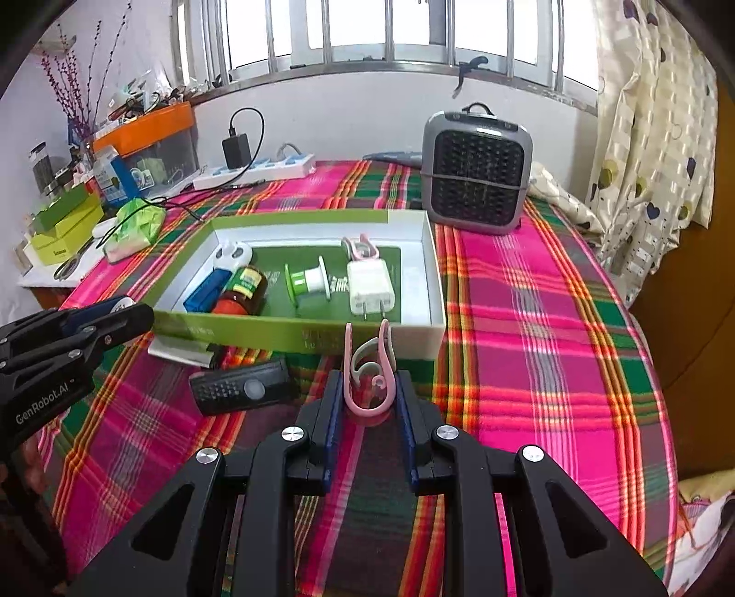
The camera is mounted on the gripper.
To guard the white charger against a sideways collision with the black remote, on which side of the white charger should a bumper go, right or left? left
Making a two-panel strip of the pink clip and the black remote arranged as they are in the photo, which panel goes on the left, the black remote or the pink clip? the black remote
Which statement about distance from the camera is true: the white charger is nearer or the pink clip is nearer? the pink clip is nearer
If a lid made to fit the grey heater were put over the black remote, would it be too small? no
From a fixed spot the same distance from both, which of the white charger or the grey heater would need more zoom to fill the frame? the white charger
